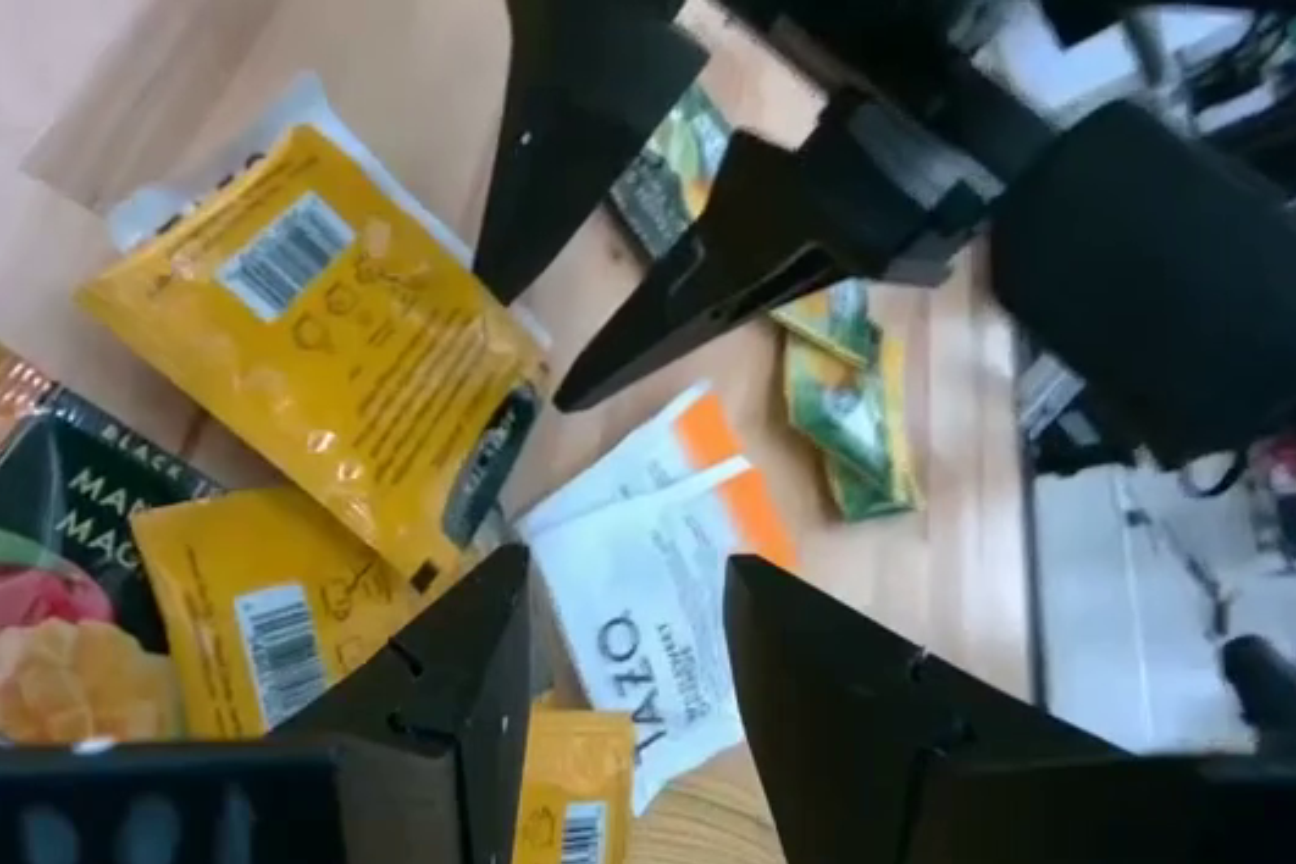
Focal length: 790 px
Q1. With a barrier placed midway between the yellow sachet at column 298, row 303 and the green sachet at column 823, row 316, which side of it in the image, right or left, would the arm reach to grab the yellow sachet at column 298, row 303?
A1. left

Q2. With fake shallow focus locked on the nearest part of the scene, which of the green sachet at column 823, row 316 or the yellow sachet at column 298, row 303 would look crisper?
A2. the yellow sachet

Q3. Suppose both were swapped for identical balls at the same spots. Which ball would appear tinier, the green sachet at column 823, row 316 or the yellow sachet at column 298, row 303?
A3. the green sachet

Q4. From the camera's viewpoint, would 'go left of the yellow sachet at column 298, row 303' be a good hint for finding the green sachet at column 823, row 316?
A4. no

